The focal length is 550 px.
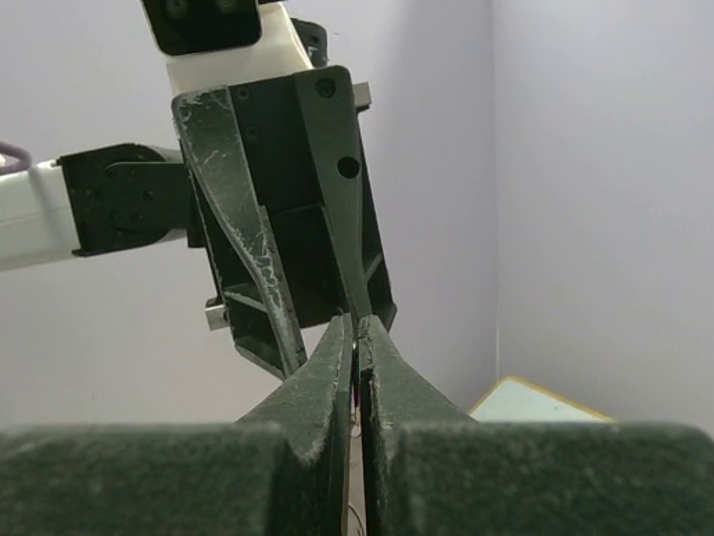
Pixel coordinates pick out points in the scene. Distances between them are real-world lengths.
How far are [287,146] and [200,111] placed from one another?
3.5 centimetres

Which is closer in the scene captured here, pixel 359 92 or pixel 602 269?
pixel 359 92

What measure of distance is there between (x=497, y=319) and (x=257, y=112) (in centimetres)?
84.9

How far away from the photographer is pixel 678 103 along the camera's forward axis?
0.658 m

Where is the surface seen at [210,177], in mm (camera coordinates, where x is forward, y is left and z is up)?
(193, 52, 32)

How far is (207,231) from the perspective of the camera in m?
0.213

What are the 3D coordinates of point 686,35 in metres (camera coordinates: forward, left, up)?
(0.639, -0.393, 0.277)

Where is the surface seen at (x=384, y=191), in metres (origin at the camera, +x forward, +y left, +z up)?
(0.850, -0.043, 0.119)

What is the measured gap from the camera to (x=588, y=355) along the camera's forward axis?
81.7cm

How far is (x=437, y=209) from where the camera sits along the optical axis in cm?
90.2

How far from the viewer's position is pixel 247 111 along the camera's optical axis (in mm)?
208

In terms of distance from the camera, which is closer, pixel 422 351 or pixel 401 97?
pixel 401 97

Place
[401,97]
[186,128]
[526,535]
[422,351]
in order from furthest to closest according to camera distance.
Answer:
1. [422,351]
2. [401,97]
3. [186,128]
4. [526,535]

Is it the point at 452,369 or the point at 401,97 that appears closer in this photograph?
the point at 401,97

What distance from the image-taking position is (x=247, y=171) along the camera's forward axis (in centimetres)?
19.5

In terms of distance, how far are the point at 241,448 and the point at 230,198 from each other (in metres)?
0.164

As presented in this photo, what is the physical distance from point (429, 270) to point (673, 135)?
0.400m

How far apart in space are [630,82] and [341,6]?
41.1 cm

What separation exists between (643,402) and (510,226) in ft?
1.135

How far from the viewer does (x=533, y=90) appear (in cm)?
85.7

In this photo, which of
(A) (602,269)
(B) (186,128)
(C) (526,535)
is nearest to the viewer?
(C) (526,535)

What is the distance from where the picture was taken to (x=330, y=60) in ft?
2.572

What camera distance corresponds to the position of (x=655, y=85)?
680 mm
